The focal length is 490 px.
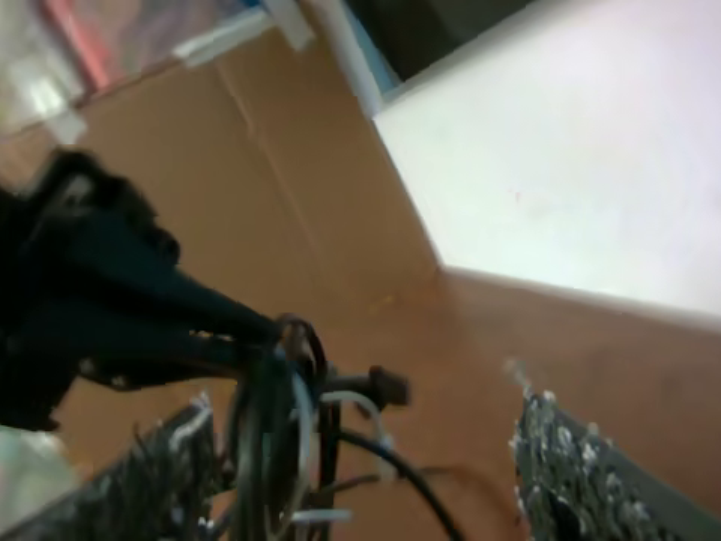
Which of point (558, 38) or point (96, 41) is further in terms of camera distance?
point (96, 41)

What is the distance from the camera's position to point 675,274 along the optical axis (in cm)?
53.5

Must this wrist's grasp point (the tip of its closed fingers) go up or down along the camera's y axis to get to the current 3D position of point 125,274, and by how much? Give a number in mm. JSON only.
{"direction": "up", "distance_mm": 33}

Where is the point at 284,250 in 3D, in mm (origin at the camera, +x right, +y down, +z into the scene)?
(-150, -40, 959)

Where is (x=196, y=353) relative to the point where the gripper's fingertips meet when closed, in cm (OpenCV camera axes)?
(-5.2, -0.7, 6.3)

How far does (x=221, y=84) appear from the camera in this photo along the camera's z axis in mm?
886

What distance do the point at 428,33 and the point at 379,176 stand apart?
0.975 feet

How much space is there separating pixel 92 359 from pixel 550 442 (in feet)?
0.459

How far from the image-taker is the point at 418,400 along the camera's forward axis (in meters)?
0.652

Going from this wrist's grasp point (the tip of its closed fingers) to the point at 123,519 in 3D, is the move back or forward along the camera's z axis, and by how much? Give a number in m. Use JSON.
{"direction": "back", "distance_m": 0.026}

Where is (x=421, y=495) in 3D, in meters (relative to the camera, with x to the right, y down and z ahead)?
(0.062, 0.229, 0.498)

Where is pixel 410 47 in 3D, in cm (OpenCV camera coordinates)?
(8.8, -39.4, 85.6)

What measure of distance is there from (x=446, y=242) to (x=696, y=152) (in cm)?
57.7

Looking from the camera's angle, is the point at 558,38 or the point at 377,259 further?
the point at 377,259

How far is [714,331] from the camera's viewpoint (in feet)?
1.664

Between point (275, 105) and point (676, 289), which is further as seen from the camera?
point (275, 105)

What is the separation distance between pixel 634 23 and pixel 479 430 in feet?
1.398

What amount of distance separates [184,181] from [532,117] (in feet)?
1.986

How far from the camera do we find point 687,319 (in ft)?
1.783

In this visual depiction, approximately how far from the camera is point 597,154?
0.546 metres

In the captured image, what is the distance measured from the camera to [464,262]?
38.40 inches

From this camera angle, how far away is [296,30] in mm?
920

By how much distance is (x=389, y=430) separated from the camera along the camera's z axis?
62.1 centimetres

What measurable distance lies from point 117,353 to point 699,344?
0.550m

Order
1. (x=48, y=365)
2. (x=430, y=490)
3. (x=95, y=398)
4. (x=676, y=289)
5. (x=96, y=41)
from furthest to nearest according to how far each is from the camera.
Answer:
(x=95, y=398), (x=96, y=41), (x=676, y=289), (x=430, y=490), (x=48, y=365)

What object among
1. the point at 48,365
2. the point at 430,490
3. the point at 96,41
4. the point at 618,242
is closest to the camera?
the point at 48,365

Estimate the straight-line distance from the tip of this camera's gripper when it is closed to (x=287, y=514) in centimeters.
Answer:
5.7
